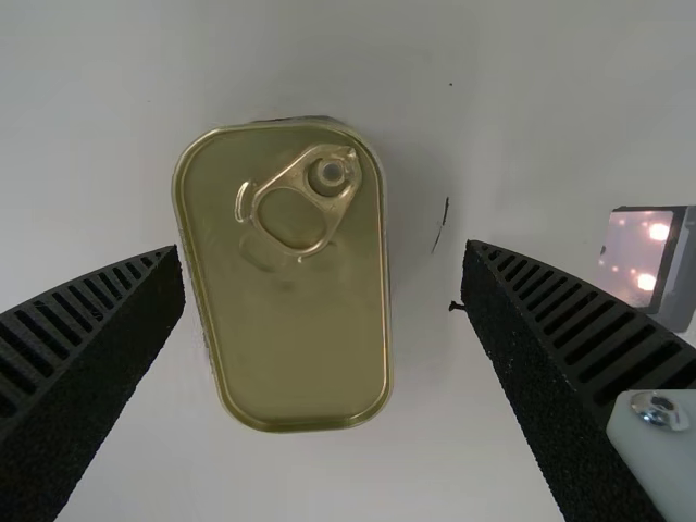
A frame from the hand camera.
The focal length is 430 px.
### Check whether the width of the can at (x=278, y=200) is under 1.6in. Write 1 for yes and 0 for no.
0

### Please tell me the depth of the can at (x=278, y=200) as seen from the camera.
About 4.6in.

